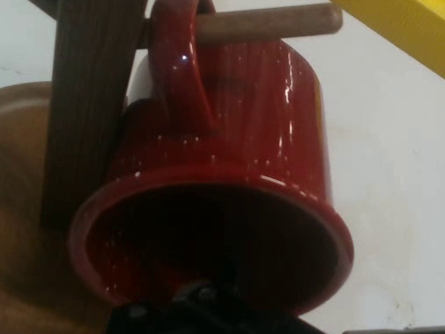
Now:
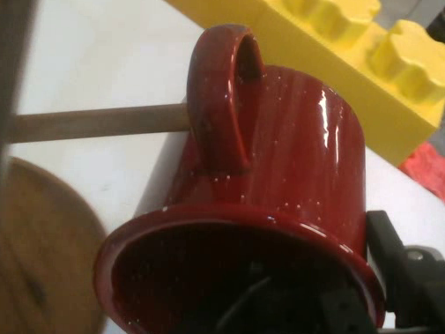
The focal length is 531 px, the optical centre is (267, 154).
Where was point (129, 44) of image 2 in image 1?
out of view
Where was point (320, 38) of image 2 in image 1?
out of view
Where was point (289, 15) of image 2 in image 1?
out of view
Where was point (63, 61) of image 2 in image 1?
hidden
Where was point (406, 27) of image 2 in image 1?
out of view
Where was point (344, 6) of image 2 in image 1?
out of view
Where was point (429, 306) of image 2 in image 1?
on the gripper
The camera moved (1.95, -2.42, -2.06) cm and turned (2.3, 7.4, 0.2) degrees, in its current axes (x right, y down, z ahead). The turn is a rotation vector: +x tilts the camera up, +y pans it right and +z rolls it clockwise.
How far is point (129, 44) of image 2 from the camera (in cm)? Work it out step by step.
Match in image 1: out of view, so can't triangulate
Estimated depth ≈ 43.1 cm
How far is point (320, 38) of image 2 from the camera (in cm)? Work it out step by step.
Match in image 1: out of view, so can't triangulate
Estimated depth ≈ 75.8 cm
